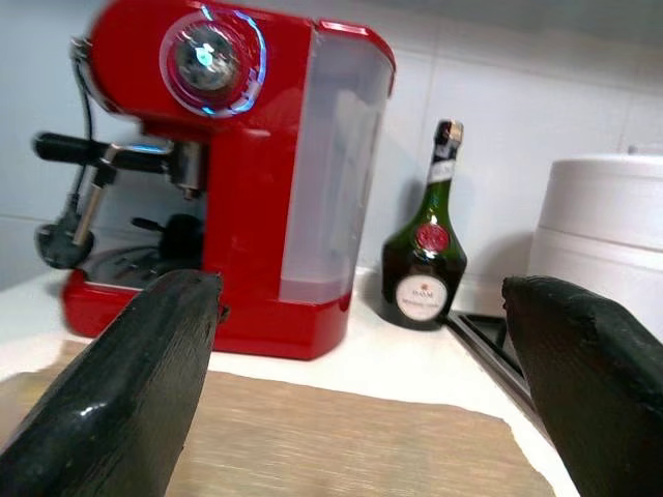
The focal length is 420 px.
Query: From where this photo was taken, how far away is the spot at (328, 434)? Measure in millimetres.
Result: Looks like 266 millimetres.
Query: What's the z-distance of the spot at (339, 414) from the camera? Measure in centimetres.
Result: About 29 centimetres.
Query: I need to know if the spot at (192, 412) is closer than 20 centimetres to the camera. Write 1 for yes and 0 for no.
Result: 1
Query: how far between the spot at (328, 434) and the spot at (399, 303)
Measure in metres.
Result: The distance is about 0.24 metres.
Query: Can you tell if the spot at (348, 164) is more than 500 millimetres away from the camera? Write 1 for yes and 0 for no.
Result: 0
